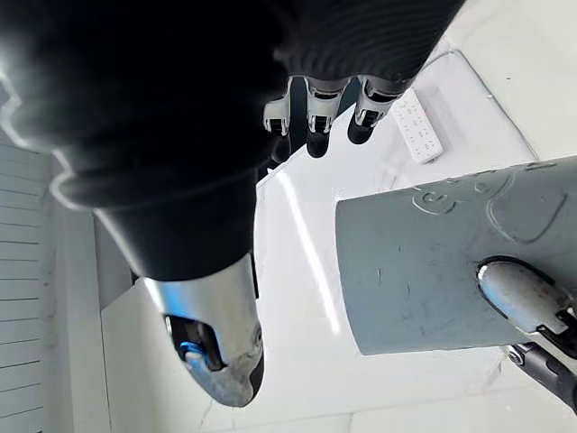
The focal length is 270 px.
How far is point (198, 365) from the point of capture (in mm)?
72

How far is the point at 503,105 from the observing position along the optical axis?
21.67 inches

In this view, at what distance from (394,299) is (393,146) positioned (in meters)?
0.68

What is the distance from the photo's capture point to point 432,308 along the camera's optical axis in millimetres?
117

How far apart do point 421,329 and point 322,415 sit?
75.2 cm

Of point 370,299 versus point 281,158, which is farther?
point 281,158

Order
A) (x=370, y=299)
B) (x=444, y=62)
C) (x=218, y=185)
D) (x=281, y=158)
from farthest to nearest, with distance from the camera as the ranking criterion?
1. (x=444, y=62)
2. (x=281, y=158)
3. (x=370, y=299)
4. (x=218, y=185)

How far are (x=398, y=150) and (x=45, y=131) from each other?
762mm

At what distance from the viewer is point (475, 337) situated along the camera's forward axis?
11.7 cm

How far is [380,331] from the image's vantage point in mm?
126

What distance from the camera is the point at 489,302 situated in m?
0.10

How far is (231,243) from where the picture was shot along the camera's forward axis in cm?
6.3

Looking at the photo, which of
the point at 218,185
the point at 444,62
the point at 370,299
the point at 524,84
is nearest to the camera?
the point at 218,185

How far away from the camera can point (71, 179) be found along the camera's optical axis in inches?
1.93

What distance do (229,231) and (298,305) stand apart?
31.53 inches

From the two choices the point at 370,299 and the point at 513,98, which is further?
the point at 513,98

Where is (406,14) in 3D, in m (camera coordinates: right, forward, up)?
(0.028, 0.061, 0.048)

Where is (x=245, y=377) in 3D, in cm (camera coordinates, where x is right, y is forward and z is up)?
(-1.0, 8.0, -4.4)

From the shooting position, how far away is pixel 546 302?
8.9cm

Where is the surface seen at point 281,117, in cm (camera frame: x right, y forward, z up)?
(0.1, 14.7, 5.9)

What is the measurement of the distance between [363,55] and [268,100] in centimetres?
3.5

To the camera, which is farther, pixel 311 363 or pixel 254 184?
pixel 311 363

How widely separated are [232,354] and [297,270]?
78.0 centimetres
